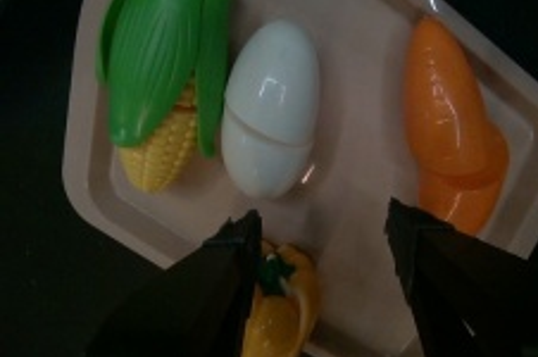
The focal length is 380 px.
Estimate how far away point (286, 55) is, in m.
0.145
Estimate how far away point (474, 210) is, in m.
0.161
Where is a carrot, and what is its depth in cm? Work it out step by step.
Pixel: (446, 115)
Edge pixels: (405, 134), (489, 118)
Apparent size = sqrt((489 - 405)**2 + (134 - 118)**2) = 86 px
Actual size ~ 3.5 cm
Distance from the camera = focal length * actual size / apparent size = 380 * 3.5 / 86 = 15.5 cm
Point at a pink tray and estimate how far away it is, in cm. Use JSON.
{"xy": [360, 20], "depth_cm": 16.6}
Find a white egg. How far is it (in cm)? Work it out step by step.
Pixel: (272, 105)
Edge pixels: (224, 108), (317, 108)
Apparent size = 317 - 224 = 93 px
Actual size ~ 3.8 cm
Distance from the camera = focal length * actual size / apparent size = 380 * 3.8 / 93 = 15.5 cm
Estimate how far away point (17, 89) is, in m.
0.184
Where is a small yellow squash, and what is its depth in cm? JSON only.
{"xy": [277, 329], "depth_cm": 16.1}
